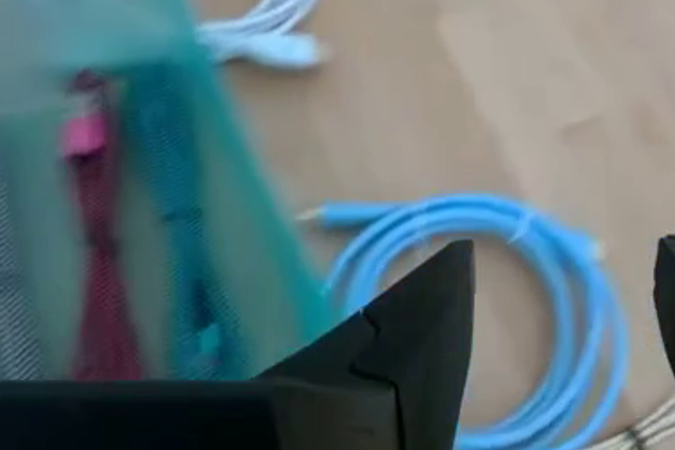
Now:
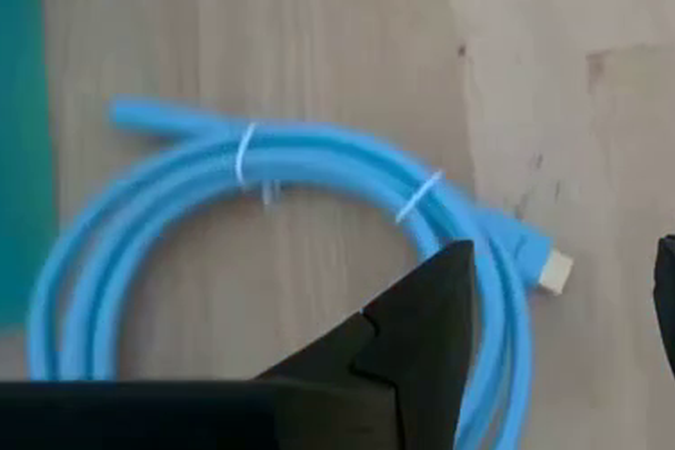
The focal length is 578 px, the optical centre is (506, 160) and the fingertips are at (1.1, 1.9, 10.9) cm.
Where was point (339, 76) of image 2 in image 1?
[433, 168]
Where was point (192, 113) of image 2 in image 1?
[370, 206]
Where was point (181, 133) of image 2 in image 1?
[369, 219]
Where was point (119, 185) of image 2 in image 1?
[341, 262]
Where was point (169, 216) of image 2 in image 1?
[379, 271]
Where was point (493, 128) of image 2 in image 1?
[534, 182]
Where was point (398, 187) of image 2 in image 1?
[510, 221]
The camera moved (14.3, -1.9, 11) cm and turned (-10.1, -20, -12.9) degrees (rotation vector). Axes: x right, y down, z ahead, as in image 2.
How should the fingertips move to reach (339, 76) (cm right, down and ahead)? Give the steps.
Match in image 1: (433, 168)
Lens distortion: small
With the camera's turn undone = (433, 168) rotated by (10.1, 20, 12.9) degrees = (649, 71)
Disparity in x = 649 − 339 = 310 px
Pixels from centre = 649 − 506 = 143 px
Depth = (focal length × move right − pixels from centre × move ahead) ÷ disparity = (578 × 14.3 − 143 × 11) ÷ 310 = (8265.4 − 1573) ÷ 310 = 6692.4 ÷ 310 = 21.6 cm
Right of the camera = (x − centre x) × depth ÷ focal length = (339 − 506) × 21.6 ÷ 578 = -6.2 cm
Down from the camera = (y − centre y) × depth ÷ focal length = (76 − 160) × 21.6 ÷ 578 = -3.1 cm
From the fingertips = (right, down, depth) − fingertips = (-6.2, -3.1, 21.6) − (1.1, 1.9, 10.9) = (-7.3, -5.0, 10.7) cm
Between the fingers? no
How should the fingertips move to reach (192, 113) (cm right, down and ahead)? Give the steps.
Match in image 1: (370, 206)
Lens distortion: small
With the camera's turn undone = (370, 206) rotated by (10.1, 20, 12.9) degrees = (578, 95)
Disparity in x = 578 − 192 = 386 px
Pixels from centre = 578 − 506 = 72 px
Depth = (focal length × move right − pixels from centre × move ahead) ÷ disparity = (578 × 14.3 − 72 × 11) ÷ 386 = (8265.4 − 792) ÷ 386 = 7473.4 ÷ 386 = 19.4 cm
Right of the camera = (x − centre x) × depth ÷ focal length = (192 − 506) × 19.4 ÷ 578 = -10.5 cm
Down from the camera = (y − centre y) × depth ÷ focal length = (113 − 160) × 19.4 ÷ 578 = -1.6 cm
From the fingertips = (right, down, depth) − fingertips = (-10.5, -1.6, 19.4) − (1.1, 1.9, 10.9) = (-11.6, -3.5, 8.5) cm
Between the fingers? no
